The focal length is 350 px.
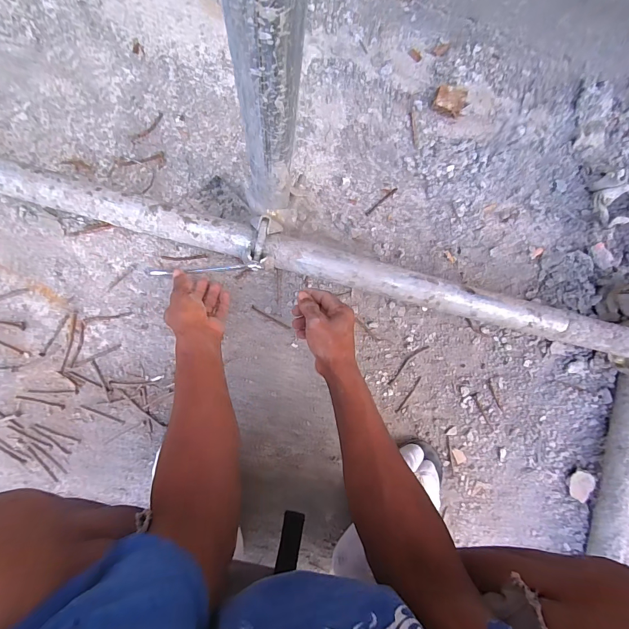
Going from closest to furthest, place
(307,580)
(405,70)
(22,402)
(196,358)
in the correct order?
(307,580)
(196,358)
(22,402)
(405,70)

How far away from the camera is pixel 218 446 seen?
0.348m

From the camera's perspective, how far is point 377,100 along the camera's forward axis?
23.74 inches

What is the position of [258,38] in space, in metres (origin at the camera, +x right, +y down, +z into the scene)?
(-0.031, -0.151, 0.189)

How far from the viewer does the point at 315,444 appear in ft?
1.965

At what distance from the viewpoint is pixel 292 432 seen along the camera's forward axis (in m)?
0.596

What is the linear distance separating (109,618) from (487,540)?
0.652m

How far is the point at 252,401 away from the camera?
1.921 ft

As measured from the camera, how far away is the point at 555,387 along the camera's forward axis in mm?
637

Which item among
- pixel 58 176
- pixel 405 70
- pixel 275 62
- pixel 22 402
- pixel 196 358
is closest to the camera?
pixel 275 62

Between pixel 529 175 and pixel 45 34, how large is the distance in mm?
857

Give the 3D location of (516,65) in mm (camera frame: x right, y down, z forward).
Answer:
(362, -446, 620)

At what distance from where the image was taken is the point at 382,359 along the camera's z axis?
0.608 m

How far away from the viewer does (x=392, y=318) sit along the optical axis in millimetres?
610

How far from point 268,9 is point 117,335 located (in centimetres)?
52.6

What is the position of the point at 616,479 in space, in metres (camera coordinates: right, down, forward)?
(0.520, 0.284, 0.596)

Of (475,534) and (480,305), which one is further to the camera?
(475,534)

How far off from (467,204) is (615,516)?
0.593m

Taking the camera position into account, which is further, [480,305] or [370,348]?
[370,348]

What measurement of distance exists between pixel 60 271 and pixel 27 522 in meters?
0.445

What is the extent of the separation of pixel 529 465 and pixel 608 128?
0.640 meters

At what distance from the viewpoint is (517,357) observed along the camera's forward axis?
63.4cm

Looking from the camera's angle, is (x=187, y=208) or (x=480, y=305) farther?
(x=187, y=208)
